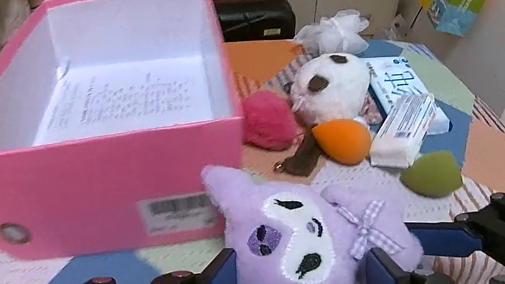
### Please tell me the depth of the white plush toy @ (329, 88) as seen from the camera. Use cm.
32.8 centimeters.

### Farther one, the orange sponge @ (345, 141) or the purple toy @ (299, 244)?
The orange sponge.

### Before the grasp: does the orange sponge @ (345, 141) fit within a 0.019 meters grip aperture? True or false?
False.

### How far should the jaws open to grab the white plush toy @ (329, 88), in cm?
7.9 centimeters.

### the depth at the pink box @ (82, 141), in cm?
16.6 centimeters.

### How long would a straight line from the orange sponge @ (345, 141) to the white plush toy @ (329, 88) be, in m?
0.052 meters.

